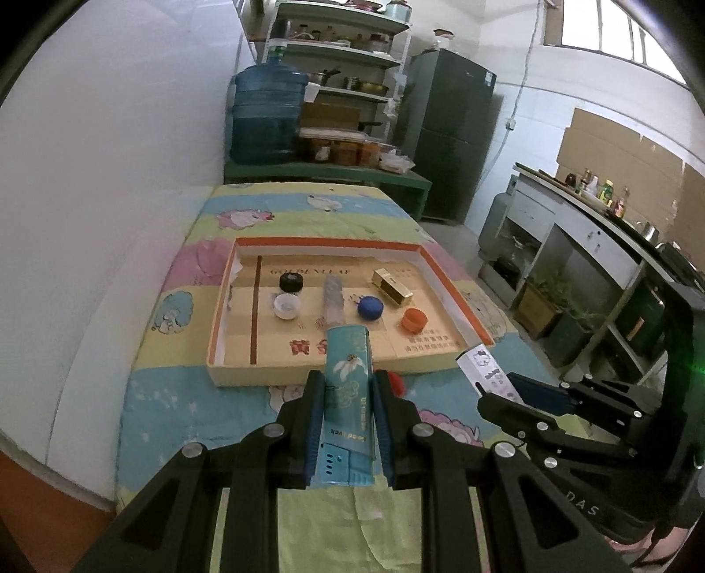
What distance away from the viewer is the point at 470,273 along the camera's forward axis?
1613 mm

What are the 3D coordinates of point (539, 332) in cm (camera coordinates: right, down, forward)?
(97.8, 12.6, 113.7)

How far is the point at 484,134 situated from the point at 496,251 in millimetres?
1171

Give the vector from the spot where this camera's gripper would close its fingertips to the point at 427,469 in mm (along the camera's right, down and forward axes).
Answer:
(22, 11, -66)

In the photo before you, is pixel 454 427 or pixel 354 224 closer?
pixel 454 427

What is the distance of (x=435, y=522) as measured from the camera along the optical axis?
0.143 feet

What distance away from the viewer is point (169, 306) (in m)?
0.280

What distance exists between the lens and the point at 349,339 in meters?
0.135

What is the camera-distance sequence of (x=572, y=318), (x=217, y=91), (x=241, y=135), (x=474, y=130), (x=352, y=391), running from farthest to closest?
(x=474, y=130)
(x=572, y=318)
(x=241, y=135)
(x=217, y=91)
(x=352, y=391)

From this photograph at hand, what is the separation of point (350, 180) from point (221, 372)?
92.8 centimetres

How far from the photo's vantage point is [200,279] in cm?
32.9

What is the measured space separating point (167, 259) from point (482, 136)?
240.5 centimetres

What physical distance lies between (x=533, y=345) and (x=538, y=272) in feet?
1.269

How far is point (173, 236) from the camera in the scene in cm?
35.8

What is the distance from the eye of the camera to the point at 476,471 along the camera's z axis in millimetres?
62

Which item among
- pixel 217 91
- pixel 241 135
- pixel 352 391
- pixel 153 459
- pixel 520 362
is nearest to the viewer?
pixel 352 391

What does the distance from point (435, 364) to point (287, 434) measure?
0.221m

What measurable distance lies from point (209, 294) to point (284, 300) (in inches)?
4.00

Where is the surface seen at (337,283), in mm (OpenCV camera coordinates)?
(-14, -29, 327)

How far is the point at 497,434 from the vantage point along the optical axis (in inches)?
8.84

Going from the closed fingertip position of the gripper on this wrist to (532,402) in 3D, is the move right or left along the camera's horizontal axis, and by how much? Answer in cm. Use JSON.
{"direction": "right", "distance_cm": 12.6}

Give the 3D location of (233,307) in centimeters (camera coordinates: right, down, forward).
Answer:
(-13.3, 0.1, 29.2)

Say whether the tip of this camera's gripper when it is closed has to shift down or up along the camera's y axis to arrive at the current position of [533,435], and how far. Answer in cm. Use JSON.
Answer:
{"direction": "down", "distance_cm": 3.3}

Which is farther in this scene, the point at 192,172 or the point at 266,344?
the point at 192,172

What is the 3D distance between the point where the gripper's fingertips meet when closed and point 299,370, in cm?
10.4

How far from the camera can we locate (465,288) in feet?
1.389

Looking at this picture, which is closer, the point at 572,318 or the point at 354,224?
the point at 354,224
